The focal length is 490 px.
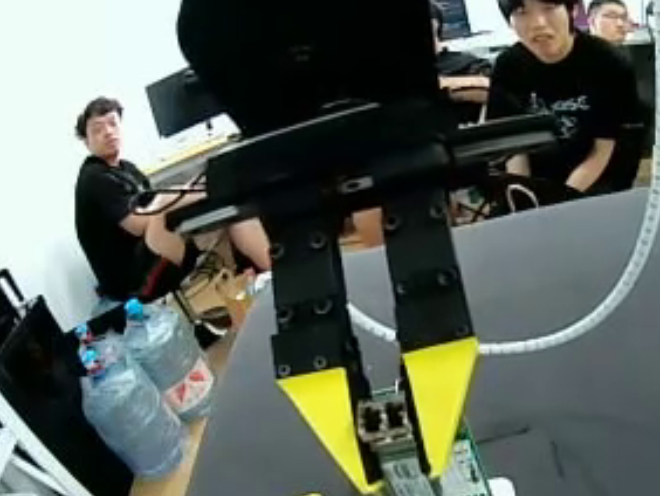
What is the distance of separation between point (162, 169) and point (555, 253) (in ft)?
7.758

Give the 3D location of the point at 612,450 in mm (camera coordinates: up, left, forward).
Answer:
(-146, -198, 290)

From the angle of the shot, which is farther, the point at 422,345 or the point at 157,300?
the point at 157,300

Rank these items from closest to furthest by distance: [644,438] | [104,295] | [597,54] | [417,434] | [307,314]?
[417,434] → [307,314] → [644,438] → [597,54] → [104,295]

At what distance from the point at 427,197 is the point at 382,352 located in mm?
355

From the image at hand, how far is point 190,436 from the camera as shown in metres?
1.708

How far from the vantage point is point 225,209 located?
0.178m

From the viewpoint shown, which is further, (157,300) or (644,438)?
(157,300)

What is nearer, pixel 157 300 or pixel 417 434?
pixel 417 434

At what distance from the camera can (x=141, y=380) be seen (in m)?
1.586

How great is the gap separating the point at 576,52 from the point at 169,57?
262.5 centimetres

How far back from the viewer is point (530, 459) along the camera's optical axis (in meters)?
0.316

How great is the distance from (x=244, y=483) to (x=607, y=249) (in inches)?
18.30

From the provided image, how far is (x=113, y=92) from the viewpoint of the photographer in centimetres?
287.2

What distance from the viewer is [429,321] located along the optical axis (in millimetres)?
152

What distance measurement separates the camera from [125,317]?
5.920ft

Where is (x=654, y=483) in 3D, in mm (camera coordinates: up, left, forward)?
(-159, -211, 251)

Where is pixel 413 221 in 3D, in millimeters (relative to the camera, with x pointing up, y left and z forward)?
(9, -28, 167)

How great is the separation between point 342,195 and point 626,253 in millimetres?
449

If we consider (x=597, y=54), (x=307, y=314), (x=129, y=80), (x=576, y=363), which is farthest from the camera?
(x=129, y=80)

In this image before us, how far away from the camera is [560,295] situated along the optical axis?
1.520 feet

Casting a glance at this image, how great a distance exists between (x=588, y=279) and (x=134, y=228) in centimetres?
176.0

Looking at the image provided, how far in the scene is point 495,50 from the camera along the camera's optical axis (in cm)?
225.9
